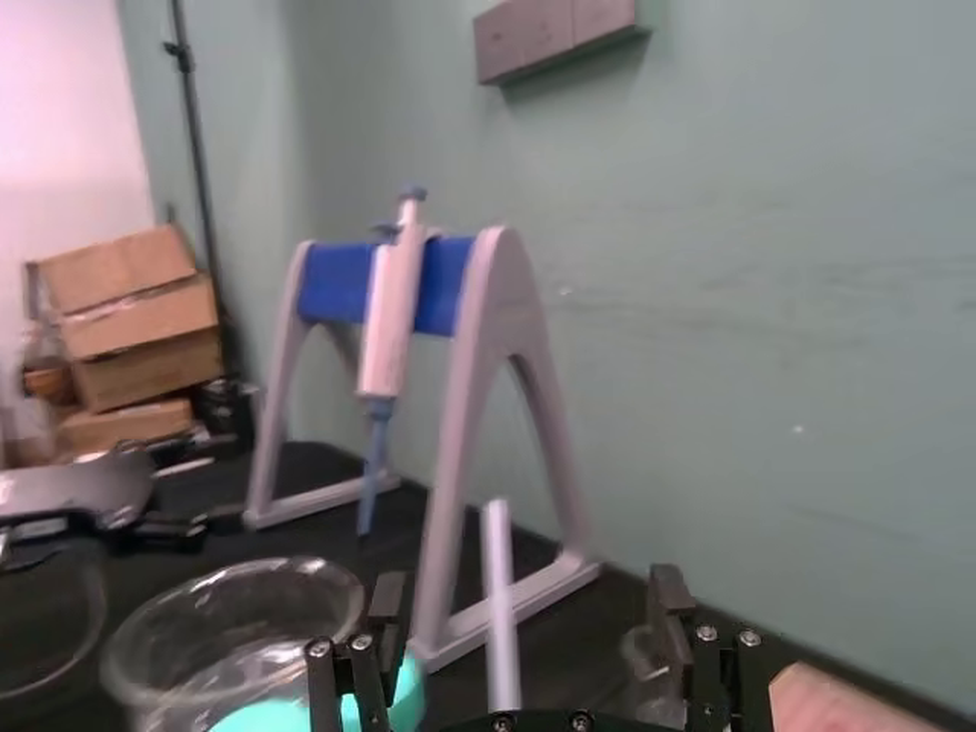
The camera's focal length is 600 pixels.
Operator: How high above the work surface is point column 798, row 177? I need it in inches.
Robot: 12.3
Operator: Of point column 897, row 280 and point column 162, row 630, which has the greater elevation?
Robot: point column 897, row 280
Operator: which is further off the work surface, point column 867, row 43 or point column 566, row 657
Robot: point column 867, row 43
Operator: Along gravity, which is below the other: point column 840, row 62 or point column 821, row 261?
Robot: point column 821, row 261
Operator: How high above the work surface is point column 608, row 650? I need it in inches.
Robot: 0.0
